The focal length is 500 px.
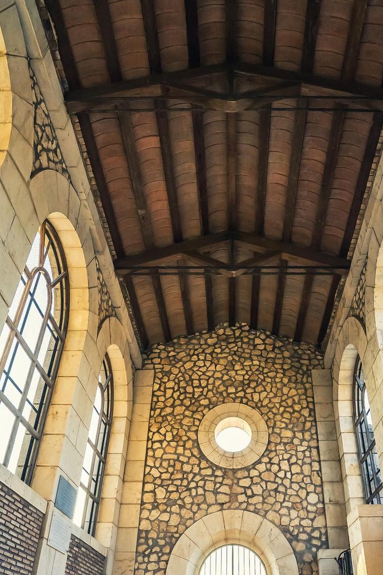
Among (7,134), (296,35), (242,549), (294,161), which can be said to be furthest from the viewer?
(242,549)

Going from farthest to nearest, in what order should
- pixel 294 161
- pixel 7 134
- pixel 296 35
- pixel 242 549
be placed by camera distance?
pixel 242 549, pixel 294 161, pixel 296 35, pixel 7 134

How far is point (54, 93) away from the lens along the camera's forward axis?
15.8 ft

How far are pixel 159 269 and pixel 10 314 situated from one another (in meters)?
2.95

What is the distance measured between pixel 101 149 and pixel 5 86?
5.54ft

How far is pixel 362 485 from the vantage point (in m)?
6.46

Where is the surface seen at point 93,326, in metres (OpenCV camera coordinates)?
(-1.14, 0.47, 5.96)

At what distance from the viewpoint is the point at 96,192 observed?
5.92 meters

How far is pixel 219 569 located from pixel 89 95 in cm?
636

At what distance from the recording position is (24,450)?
4.76 m

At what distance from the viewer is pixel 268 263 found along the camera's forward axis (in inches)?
292

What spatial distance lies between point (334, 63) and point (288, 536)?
19.0 feet

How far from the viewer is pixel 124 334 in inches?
291

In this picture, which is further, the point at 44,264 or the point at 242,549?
the point at 242,549

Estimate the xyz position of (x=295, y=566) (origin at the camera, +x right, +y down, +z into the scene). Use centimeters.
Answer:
(138, 371, 634)

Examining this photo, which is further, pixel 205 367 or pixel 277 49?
pixel 205 367

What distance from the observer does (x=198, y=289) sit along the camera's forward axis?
7.96m

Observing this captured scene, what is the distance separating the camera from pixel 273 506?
6.85 m

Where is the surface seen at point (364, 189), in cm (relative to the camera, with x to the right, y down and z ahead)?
(196, -111, 570)

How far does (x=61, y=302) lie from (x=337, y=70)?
373 cm

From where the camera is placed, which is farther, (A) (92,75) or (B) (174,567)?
(B) (174,567)

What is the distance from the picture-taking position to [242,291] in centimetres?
816

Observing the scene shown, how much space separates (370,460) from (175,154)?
4.53 metres
